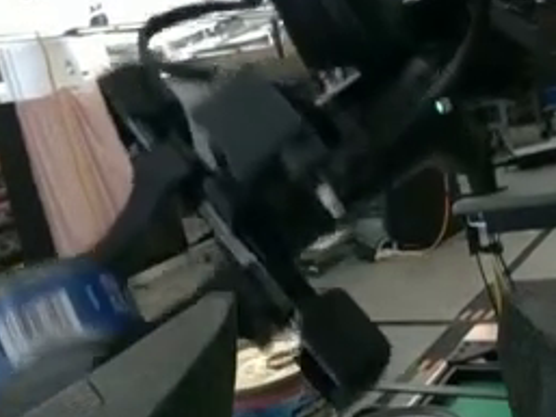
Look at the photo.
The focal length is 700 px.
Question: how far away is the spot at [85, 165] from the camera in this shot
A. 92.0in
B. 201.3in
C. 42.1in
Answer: B. 201.3in

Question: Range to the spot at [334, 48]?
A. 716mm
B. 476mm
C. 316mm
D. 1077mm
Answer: C. 316mm

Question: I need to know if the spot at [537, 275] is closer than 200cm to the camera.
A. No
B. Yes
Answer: A. No

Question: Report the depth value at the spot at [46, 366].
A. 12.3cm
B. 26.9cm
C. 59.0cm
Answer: B. 26.9cm

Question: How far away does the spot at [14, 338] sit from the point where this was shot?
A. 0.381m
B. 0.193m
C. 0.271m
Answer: C. 0.271m

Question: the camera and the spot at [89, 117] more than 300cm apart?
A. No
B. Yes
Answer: B. Yes

